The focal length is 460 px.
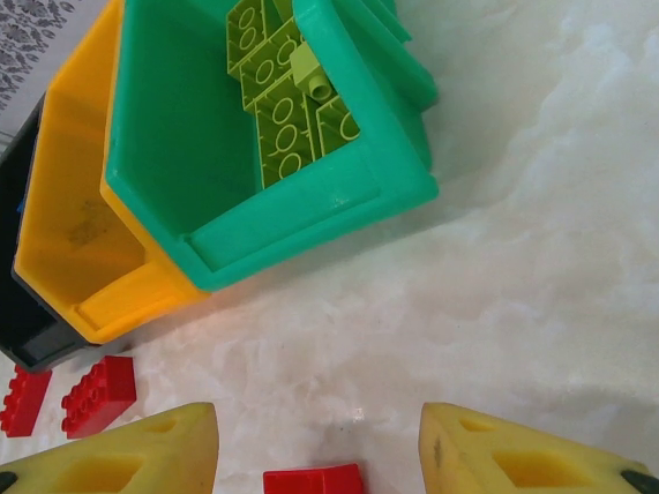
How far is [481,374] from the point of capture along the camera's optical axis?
5.84 inches

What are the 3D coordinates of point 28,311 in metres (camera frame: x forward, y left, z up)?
(0.357, 0.244, -0.052)

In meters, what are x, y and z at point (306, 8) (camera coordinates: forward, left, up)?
(0.126, 0.006, 0.066)

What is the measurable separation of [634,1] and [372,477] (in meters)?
0.181

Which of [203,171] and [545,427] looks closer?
[545,427]

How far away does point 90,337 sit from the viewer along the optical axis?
0.272 metres

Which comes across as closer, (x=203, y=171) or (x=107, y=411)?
(x=203, y=171)

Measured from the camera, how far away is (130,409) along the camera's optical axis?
29.3 cm

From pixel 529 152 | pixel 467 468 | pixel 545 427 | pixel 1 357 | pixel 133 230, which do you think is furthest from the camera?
pixel 1 357

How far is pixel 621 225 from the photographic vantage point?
0.433 feet

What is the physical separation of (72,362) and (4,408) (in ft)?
0.610

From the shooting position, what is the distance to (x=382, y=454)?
0.541ft

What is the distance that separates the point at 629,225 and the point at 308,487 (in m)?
0.132

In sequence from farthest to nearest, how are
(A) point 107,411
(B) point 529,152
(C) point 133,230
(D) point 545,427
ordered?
(A) point 107,411 → (C) point 133,230 → (B) point 529,152 → (D) point 545,427

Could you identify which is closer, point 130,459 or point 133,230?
point 130,459

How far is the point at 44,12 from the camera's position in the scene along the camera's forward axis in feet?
1.687

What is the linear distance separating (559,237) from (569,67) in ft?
0.192

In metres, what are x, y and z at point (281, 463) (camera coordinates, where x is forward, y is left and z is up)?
(0.196, 0.021, -0.095)

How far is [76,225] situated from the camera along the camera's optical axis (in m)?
0.288

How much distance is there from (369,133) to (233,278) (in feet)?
0.307

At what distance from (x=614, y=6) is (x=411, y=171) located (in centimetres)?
8.5

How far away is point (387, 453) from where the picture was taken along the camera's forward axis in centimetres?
16.4

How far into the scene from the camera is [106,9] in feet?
0.855
